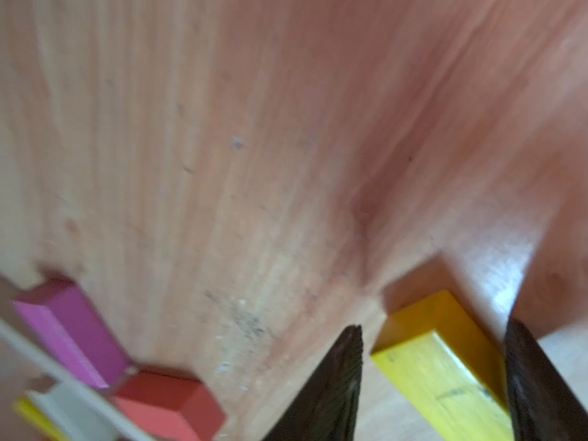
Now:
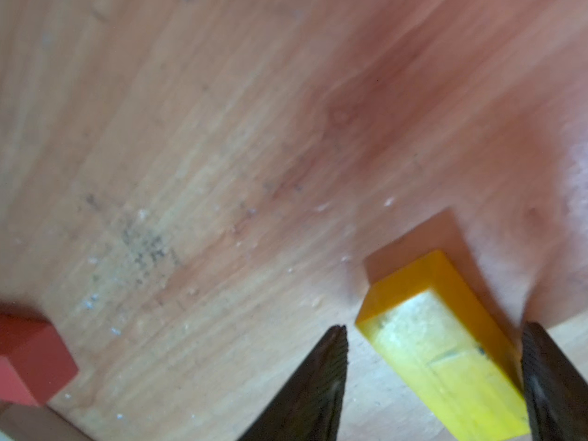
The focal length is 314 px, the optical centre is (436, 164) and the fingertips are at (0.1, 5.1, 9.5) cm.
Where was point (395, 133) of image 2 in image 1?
[410, 222]
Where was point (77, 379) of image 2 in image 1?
[226, 423]
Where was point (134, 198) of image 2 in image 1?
[235, 291]
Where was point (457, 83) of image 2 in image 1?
[452, 175]
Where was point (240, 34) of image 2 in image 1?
[277, 165]
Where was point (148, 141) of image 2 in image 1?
[235, 250]
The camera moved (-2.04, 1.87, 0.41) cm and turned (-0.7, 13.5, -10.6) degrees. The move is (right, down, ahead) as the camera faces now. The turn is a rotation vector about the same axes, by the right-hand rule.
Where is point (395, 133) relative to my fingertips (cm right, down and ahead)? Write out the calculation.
Match in image 1: (410, 222)
Lens distortion: small, but non-square pixels can throw off triangulation
Depth by eye ≈ 8.2 cm
Right of the camera = (x - centre x) * depth / focal length = (395 - 436) * 8.2 / 314 = -1.1 cm
Down from the camera = (y - centre y) * depth / focal length = (133 - 164) * 8.2 / 314 = -0.8 cm
From the fingertips = (right, down, depth) - fingertips = (-1.1, -0.8, 8.2) - (0.1, 5.1, 9.5) = (-1.2, -5.9, -1.3) cm
Would the fingertips close on that exact spot? no
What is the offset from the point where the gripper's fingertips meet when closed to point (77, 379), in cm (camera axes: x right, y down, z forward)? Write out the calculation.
Match in image 1: (226, 423)
Lens distortion: small, but non-square pixels can throw off triangulation
Depth by eye ≈ 14.9 cm
Right of the camera ≈ -17.1 cm
Down from the camera ≈ 9.6 cm
From the fingertips = (right, down, depth) - fingertips = (-17.1, 9.6, 14.9) - (0.1, 5.1, 9.5) = (-17.2, 4.5, 5.4) cm
Would the fingertips close on that exact spot? no
